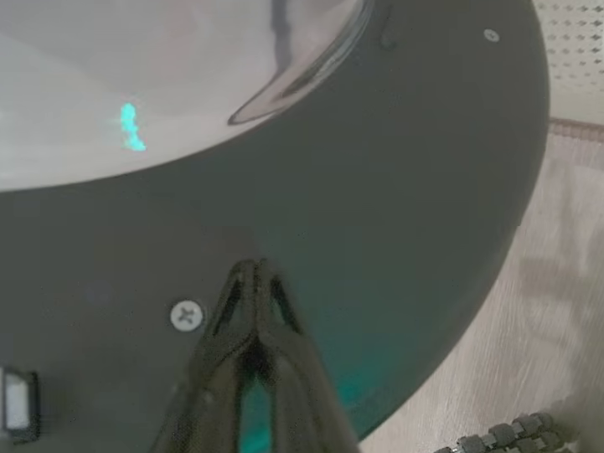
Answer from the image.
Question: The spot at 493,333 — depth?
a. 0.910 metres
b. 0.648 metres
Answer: b. 0.648 metres

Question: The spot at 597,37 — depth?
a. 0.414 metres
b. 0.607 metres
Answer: a. 0.414 metres

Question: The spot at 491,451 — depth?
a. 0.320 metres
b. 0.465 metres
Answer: b. 0.465 metres

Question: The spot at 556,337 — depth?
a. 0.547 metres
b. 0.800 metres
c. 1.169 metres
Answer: a. 0.547 metres

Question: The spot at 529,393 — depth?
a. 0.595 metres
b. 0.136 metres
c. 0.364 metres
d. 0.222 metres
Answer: a. 0.595 metres

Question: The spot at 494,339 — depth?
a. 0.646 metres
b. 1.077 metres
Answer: a. 0.646 metres

